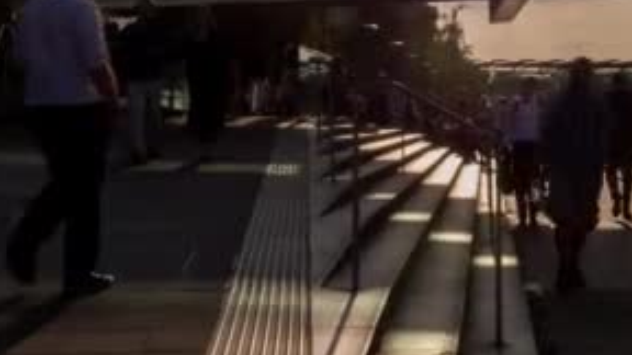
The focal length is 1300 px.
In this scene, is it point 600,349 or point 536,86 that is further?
point 536,86

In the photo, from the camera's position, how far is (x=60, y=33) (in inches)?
266

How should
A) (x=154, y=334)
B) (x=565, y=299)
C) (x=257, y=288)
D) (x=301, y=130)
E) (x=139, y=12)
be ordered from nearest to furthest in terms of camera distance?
(x=154, y=334) → (x=257, y=288) → (x=565, y=299) → (x=139, y=12) → (x=301, y=130)

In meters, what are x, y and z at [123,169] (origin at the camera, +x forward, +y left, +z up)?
(13.69, 1.98, 0.08)

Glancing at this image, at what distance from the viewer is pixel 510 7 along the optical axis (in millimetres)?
34540

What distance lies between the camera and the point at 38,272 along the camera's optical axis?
312 inches

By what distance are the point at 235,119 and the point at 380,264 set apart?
20.1 meters

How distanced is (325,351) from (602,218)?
38.8ft

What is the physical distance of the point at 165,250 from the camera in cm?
863

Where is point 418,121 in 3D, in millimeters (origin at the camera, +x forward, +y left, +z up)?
(29497, -2326, 1275)

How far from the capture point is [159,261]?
826cm

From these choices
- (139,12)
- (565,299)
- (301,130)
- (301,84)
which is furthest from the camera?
(301,84)

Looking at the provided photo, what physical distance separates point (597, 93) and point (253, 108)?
25273 millimetres

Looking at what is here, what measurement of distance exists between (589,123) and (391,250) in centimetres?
223

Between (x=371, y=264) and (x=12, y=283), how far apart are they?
2276mm

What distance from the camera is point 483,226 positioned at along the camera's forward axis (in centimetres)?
1367

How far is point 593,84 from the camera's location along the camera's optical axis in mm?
10588

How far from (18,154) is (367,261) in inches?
334

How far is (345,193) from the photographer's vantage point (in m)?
11.3

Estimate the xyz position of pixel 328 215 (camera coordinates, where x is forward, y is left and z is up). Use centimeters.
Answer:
(1022, -10, -30)

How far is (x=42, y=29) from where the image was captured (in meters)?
6.83

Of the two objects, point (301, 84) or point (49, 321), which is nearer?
point (49, 321)

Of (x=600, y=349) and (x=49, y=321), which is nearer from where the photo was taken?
(x=49, y=321)
